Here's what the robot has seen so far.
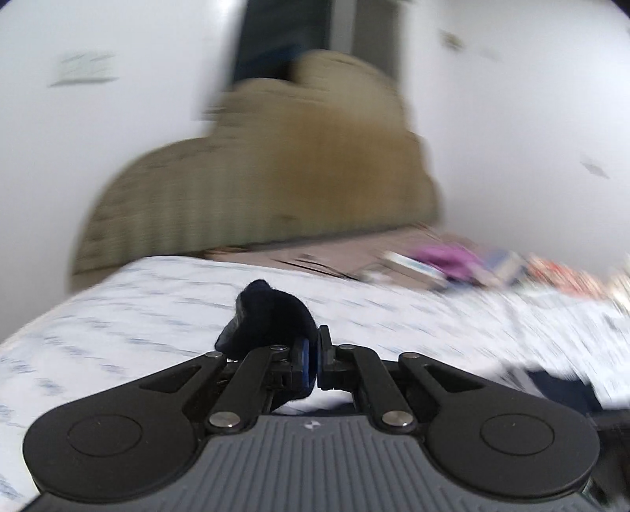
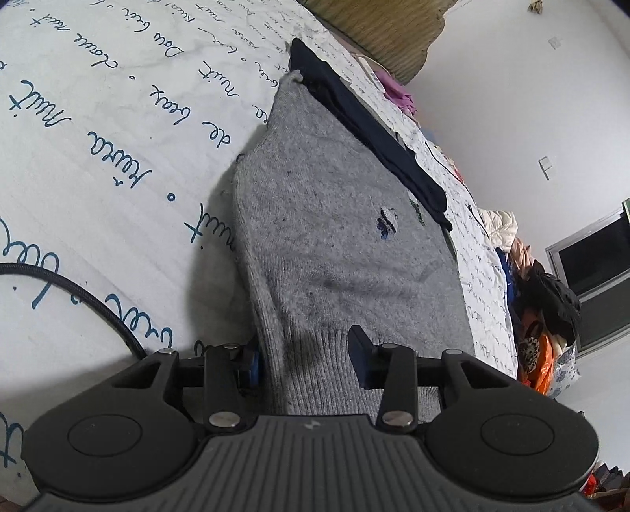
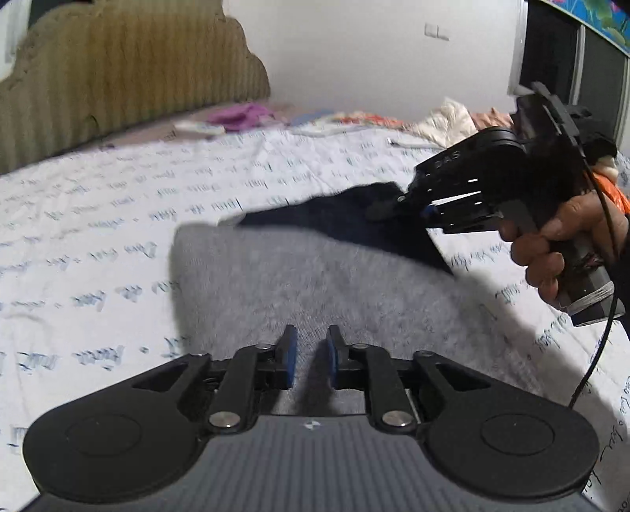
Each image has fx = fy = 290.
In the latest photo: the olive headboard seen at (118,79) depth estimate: 78.5 centimeters
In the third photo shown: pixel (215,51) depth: 122.9 centimeters
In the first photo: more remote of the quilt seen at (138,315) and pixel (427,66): pixel (427,66)
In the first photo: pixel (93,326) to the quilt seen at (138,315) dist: 7.5 centimeters
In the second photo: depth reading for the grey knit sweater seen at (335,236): 22.5 centimeters
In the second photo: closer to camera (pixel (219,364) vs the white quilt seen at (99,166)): pixel (219,364)
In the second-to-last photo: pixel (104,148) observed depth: 11.9 centimeters
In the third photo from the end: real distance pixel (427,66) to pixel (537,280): 150.6 centimeters
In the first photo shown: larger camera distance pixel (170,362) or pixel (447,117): pixel (447,117)
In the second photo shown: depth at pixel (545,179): 164.8 centimeters
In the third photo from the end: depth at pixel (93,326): 32.0 centimeters
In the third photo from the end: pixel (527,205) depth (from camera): 156.3 centimeters
